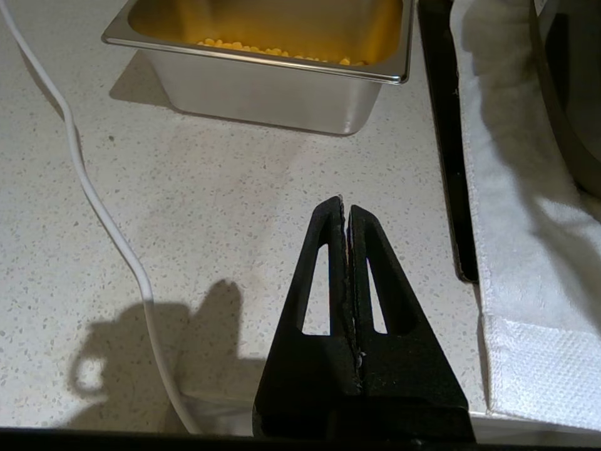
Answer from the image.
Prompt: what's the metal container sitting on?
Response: it's sitting on a light speckled countertop.

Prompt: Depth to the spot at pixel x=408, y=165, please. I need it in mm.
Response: 339

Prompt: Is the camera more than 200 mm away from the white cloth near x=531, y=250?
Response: yes

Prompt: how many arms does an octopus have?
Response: eight arms

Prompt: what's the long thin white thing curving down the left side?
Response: it looks like a white cable.

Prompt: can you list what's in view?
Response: there's a metal container with yellow bits in it, a white cable, a white cloth, a dark flat item partly under the cloth, part of a rounded object at the right edge, and a black gripper over a speckled counter.

